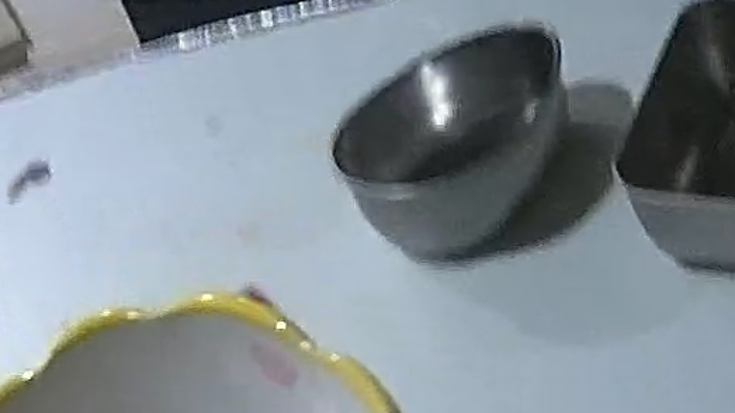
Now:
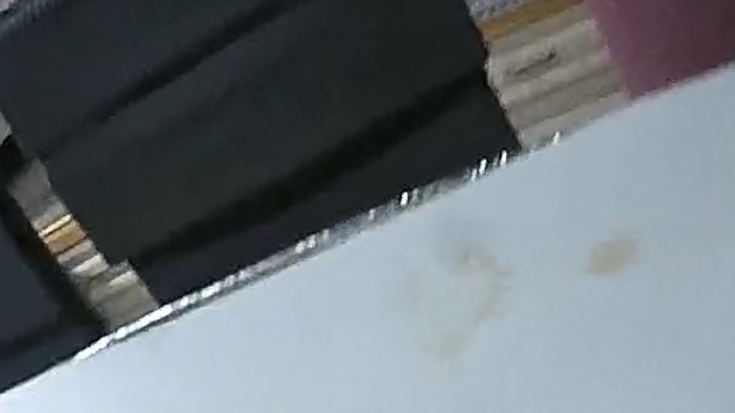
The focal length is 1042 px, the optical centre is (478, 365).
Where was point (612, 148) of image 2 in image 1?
out of view
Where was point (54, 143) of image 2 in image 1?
out of view
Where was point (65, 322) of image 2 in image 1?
out of view
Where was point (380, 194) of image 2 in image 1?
out of view
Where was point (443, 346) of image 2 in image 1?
out of view
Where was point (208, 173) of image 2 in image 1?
out of view
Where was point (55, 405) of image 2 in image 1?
out of view
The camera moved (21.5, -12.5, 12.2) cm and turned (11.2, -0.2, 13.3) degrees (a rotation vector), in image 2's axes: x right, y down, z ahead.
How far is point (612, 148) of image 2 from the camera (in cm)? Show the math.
Match in image 1: out of view, so can't triangulate
Depth by eye: about 39.6 cm
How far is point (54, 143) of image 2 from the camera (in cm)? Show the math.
Match in image 1: out of view, so can't triangulate
Depth by eye: about 81.3 cm
